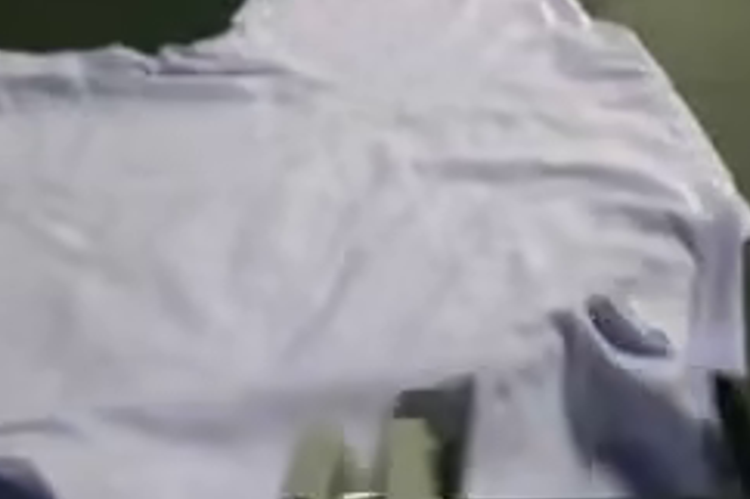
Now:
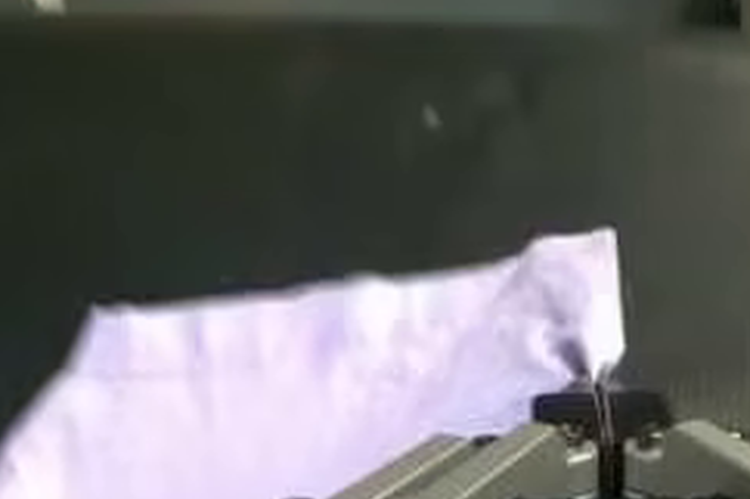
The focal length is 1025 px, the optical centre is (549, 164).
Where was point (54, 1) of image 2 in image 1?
out of view
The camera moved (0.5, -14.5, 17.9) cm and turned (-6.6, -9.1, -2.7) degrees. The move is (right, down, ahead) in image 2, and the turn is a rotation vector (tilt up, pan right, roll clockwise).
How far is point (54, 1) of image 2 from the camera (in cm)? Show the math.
Match in image 1: out of view, so can't triangulate
Estimated depth: about 115.0 cm
